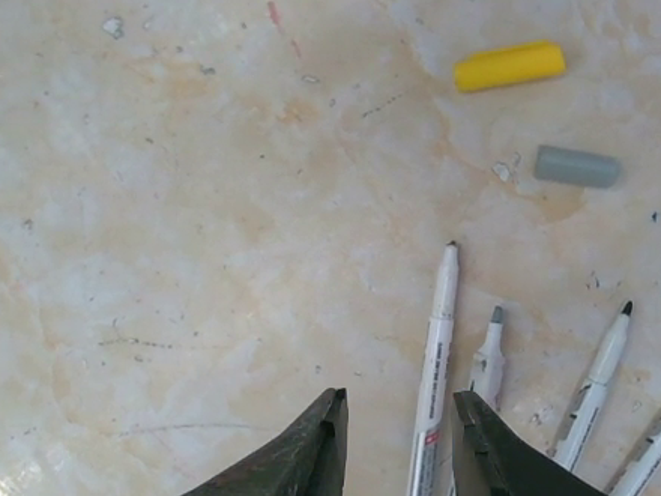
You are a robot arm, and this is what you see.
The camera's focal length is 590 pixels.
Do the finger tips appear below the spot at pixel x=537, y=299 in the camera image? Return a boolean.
true

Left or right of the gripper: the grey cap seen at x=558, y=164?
right

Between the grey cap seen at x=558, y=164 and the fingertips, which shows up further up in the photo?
the grey cap seen at x=558, y=164

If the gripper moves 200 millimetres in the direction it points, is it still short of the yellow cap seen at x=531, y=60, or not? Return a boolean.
false

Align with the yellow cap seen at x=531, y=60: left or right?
right

